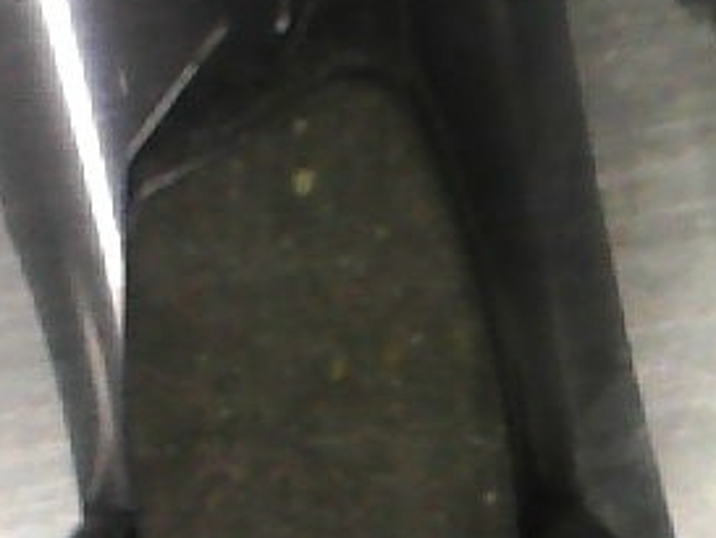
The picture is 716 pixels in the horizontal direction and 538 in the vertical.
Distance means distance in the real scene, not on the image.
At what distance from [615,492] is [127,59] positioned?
63 millimetres

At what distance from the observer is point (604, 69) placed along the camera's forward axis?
0.383ft

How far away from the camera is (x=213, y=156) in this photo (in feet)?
0.349

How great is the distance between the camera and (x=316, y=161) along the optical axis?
0.106 meters

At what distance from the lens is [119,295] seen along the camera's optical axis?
12.2 cm

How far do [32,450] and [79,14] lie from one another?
4.3cm

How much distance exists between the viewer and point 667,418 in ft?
0.414

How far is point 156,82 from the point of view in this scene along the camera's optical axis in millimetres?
117

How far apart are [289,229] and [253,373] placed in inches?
0.49

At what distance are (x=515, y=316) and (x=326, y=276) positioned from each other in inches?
0.98

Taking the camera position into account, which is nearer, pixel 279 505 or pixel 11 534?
pixel 279 505

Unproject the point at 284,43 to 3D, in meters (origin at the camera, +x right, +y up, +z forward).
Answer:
(-0.007, 0.020, 0.114)

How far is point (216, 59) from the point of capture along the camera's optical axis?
116mm

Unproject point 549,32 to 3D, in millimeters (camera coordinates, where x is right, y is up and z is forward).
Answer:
(17, 21, 116)

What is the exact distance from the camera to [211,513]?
0.353ft

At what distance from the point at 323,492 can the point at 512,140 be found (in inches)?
1.44

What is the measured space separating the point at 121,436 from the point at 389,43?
1.86 inches

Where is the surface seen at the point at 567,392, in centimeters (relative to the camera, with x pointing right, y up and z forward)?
(2.0, -1.2, 12.5)

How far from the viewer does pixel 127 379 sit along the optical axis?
0.108m
